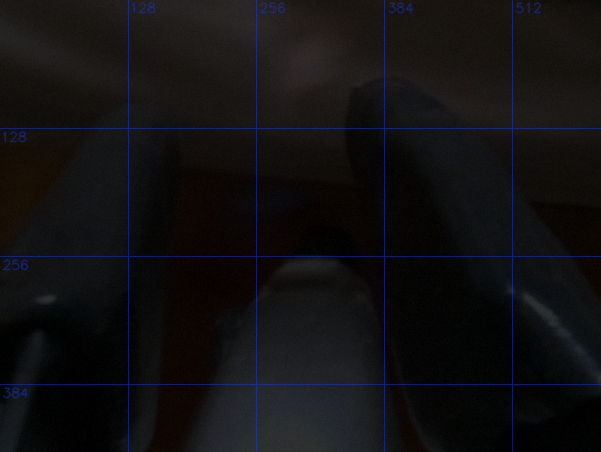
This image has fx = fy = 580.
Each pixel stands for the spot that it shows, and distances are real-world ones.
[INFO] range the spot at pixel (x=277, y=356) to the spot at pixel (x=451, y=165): 149mm
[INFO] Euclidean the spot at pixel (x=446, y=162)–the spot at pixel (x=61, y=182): 45mm
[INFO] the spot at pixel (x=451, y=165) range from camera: 67mm
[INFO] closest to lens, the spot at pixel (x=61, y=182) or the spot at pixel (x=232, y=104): The spot at pixel (x=61, y=182)
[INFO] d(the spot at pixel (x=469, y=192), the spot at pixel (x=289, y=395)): 129mm
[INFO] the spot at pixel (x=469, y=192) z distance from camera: 64mm
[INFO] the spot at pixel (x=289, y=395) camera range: 178mm
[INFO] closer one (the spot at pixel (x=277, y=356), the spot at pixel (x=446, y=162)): The spot at pixel (x=446, y=162)
